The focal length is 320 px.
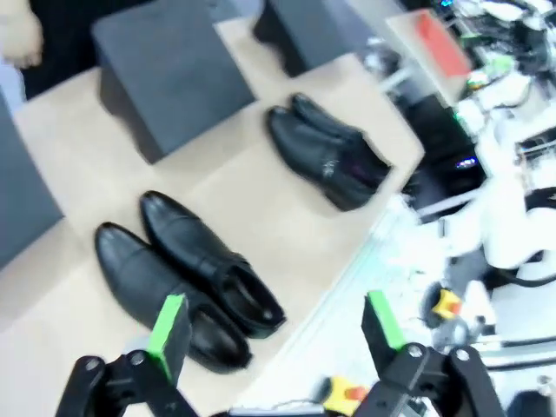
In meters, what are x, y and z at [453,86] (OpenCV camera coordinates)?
(1.097, -0.793, 1.648)

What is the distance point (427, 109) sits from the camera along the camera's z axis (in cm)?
181.8

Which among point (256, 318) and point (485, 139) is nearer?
point (256, 318)

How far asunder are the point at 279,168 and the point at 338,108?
0.275 meters

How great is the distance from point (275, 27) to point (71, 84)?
44.3 cm

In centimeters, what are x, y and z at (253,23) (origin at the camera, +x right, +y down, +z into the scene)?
(-6.0, -47.3, 68.4)

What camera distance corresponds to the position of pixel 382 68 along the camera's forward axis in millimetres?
2052

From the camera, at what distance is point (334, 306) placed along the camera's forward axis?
743 mm

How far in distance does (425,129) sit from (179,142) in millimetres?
1787

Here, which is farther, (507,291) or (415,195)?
(507,291)

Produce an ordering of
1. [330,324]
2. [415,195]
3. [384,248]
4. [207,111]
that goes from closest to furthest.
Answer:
1. [207,111]
2. [330,324]
3. [384,248]
4. [415,195]

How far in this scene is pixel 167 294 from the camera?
358mm

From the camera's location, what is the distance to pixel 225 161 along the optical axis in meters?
0.541

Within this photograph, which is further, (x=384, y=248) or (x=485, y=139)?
(x=485, y=139)

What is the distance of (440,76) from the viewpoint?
158.7cm

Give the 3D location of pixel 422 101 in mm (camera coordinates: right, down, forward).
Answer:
(1027, -793, 1974)

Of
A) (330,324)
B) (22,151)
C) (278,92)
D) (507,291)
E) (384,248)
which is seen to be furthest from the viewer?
(507,291)

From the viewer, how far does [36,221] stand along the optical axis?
302mm

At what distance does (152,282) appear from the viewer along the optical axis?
0.366m

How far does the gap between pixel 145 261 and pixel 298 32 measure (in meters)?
0.572

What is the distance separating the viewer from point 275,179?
587mm

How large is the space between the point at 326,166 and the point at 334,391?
48.7 cm

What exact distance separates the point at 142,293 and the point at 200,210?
0.172 meters
